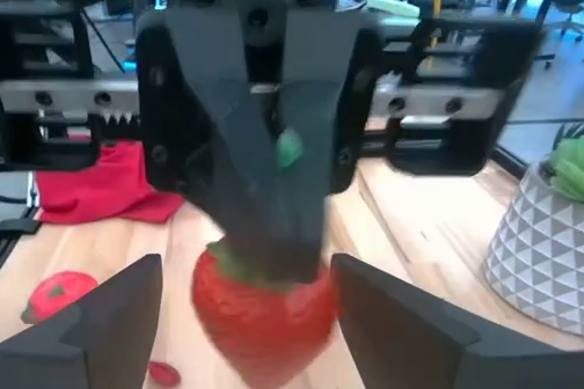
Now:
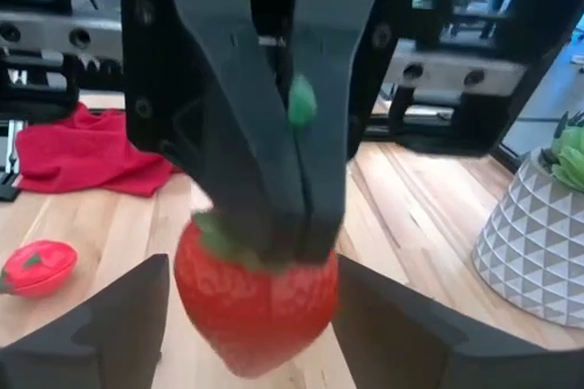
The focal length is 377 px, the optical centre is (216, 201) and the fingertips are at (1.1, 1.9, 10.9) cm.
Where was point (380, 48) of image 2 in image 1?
[360, 91]
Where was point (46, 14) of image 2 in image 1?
[73, 81]
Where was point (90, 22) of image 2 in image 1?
[111, 85]
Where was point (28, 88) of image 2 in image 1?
[58, 142]
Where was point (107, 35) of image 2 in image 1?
[125, 95]
